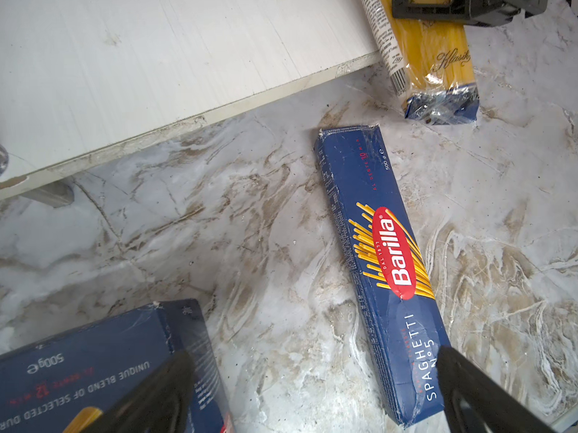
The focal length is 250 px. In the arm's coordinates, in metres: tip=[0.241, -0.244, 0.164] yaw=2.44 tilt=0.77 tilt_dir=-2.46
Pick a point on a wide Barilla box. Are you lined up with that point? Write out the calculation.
Wide Barilla box: pixel (404, 325)
Spot straight below the gripper: (289, 324)
Offset right in the image ≈ 0.098 m
Offset up in the image ≈ 0.000 m
Image right, in the arm's axes = (cos(yaw), sin(yaw)) = (cos(2.44), sin(2.44)) = (-0.764, 0.645)
Image up, in the arm's axes = (-sin(yaw), cos(yaw)) = (-0.645, -0.764)
Move = offset right × image right + offset up × image up = 0.098 × (-0.764, 0.645) + 0.000 × (-0.645, -0.764) = (-0.075, 0.063) m
Goal = tip + move = (0.241, -0.244) + (-0.075, 0.063) = (0.166, -0.181) m
Distance to move = √((-0.075)² + 0.063²) = 0.098 m
Lined up (within 0.02 m)? 0.098 ≥ 0.02, so no
